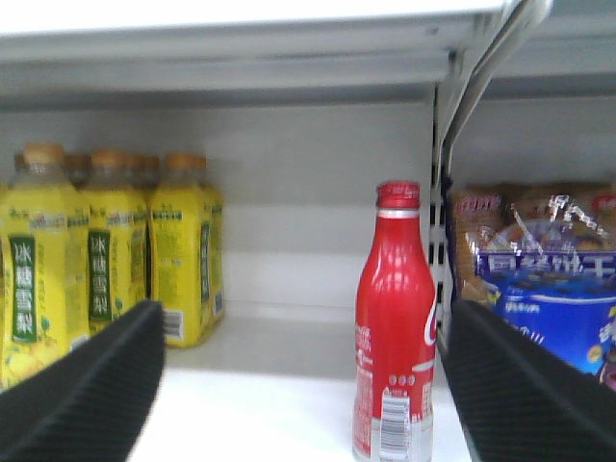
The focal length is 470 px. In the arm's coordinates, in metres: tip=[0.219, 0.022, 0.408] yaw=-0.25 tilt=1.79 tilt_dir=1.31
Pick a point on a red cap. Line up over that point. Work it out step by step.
Red cap: at (397, 194)
Going straight down, the gripper lands: below the picture
Gap right in the picture ≈ 0.059 m
Gap up in the picture ≈ 0.181 m
Picture right, in the arm's axes = (cos(yaw), sin(yaw)) = (cos(-0.25), sin(-0.25)) = (0.969, -0.247)
Picture up, in the arm's axes = (-sin(yaw), cos(yaw)) = (0.247, 0.969)
Move = gap right * picture right + gap up * picture up = 0.059 * (0.969, -0.247) + 0.181 * (0.247, 0.969) = (0.102, 0.161) m
New position = tip + move = (0.219, 0.022) + (0.102, 0.161) = (0.321, 0.183) m
Distance to move = sqrt(0.102^2 + 0.161^2) = 0.191 m
Lined up already (within 0.02 m)? 0.191 >= 0.02, so no
